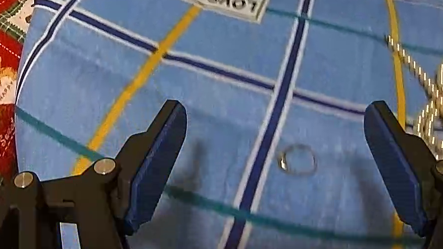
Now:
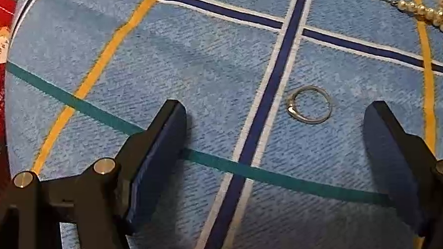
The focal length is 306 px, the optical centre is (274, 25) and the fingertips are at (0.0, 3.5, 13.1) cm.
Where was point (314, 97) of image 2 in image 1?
[301, 154]
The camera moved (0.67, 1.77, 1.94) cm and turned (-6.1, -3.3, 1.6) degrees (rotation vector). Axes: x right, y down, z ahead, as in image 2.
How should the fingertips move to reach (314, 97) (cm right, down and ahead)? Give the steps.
In image 1: (301, 154)
Lens distortion: too large to triangulate
Estimated depth ≈ 13.4 cm
Right of the camera = (x - centre x) · depth / focal length = (314 - 274) · 13.4 / 306 = 1.8 cm
Down from the camera = (y - centre y) · depth / focal length = (97 - 25) · 13.4 / 306 = 3.2 cm
Offset = (right, down, depth) - fingertips = (1.8, 3.2, 13.4) - (0.0, 3.5, 13.1) = (1.8, -0.3, 0.3) cm
Would closing now pinch that exact spot? yes
